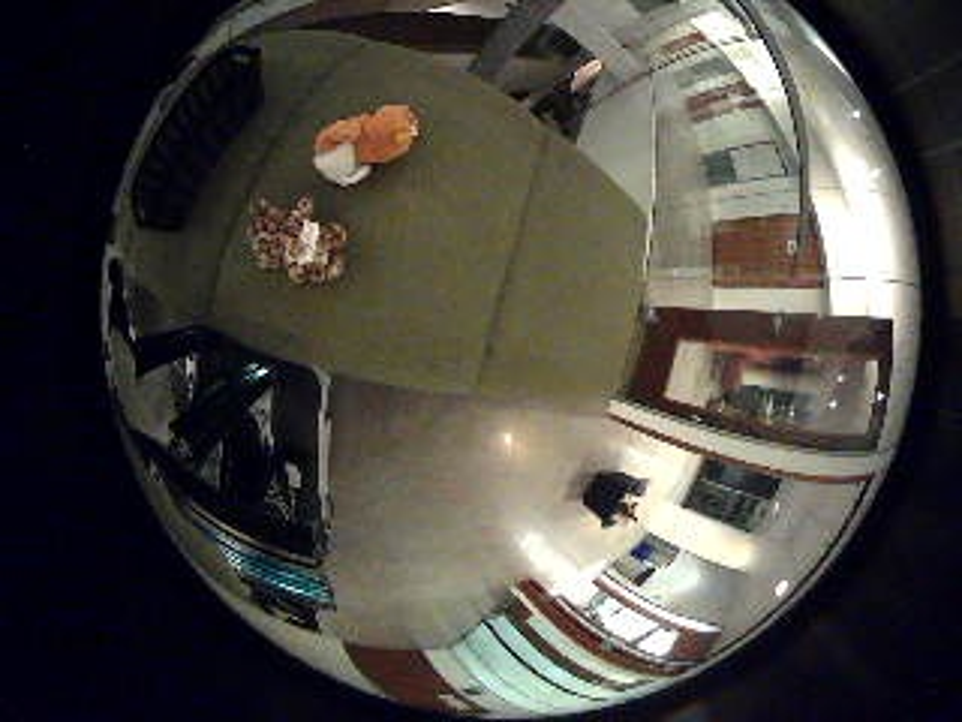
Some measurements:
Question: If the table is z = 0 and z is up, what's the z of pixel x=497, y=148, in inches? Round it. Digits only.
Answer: 0

